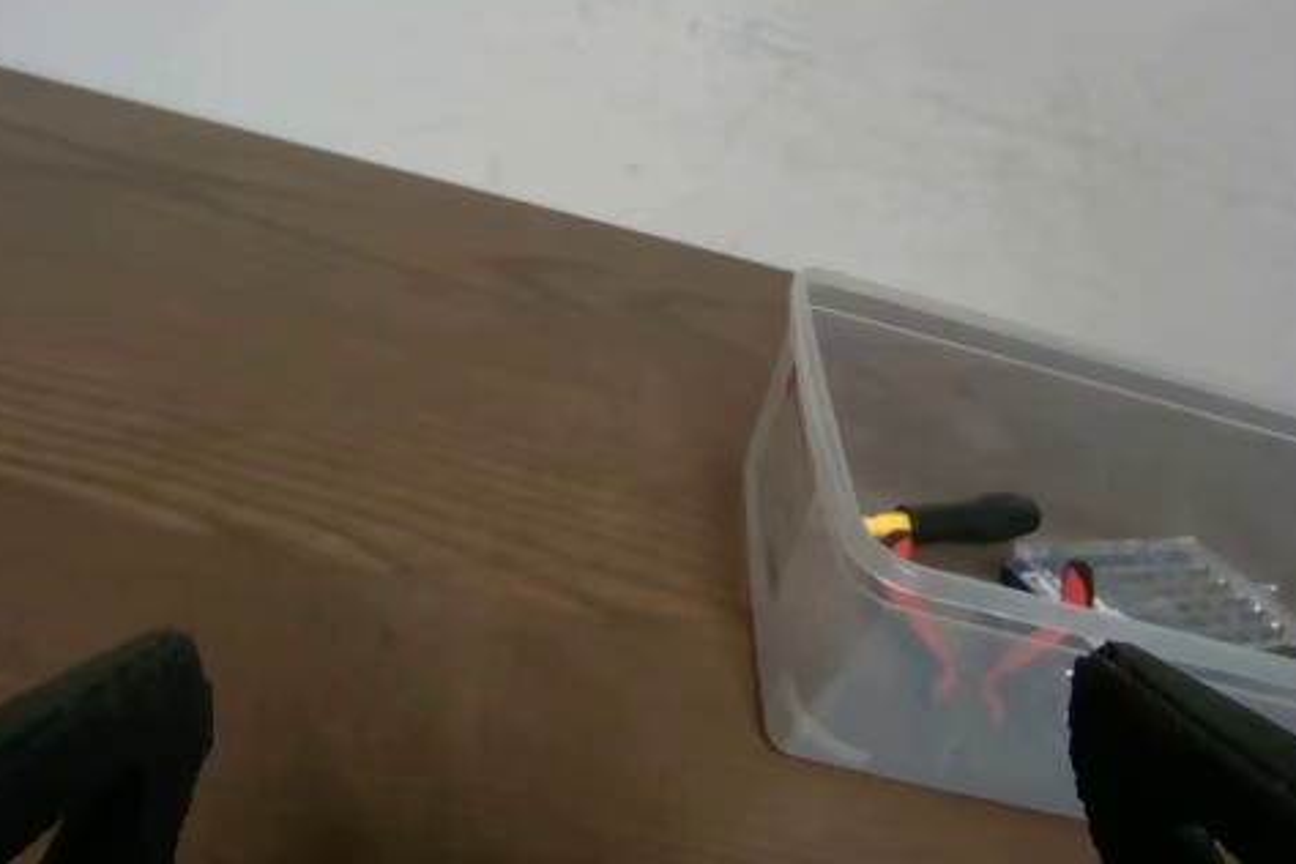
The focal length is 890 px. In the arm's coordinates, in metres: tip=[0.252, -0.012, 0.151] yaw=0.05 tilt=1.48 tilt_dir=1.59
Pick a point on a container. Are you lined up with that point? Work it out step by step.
Container: at (939, 403)
Going straight down, the gripper lands: below the picture
Error right in the picture: about 0.171 m
Error up in the picture: about 0.274 m
Picture right, in the arm's axes = (cos(yaw), sin(yaw)) = (cos(0.05), sin(0.05)) = (0.999, 0.050)
Picture up, in the arm's axes = (-sin(yaw), cos(yaw)) = (-0.050, 0.999)
Move = error right * picture right + error up * picture up = 0.171 * (0.999, 0.050) + 0.274 * (-0.050, 0.999) = (0.157, 0.282) m
New position = tip + move = (0.252, -0.012) + (0.157, 0.282) = (0.409, 0.270) m
Distance to move = sqrt(0.157^2 + 0.282^2) = 0.323 m
Lined up (within 0.02 m)? 0.323 >= 0.02, so no
